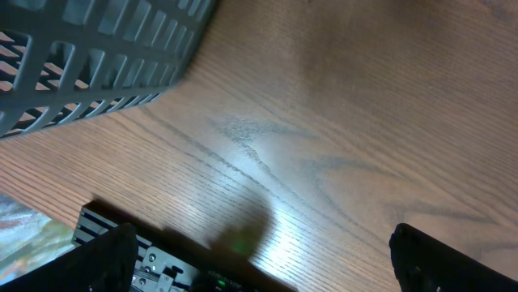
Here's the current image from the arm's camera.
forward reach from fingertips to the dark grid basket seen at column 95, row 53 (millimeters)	89
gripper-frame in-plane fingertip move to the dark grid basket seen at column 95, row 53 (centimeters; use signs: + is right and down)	[-10, -5]
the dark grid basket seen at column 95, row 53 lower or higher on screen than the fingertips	higher
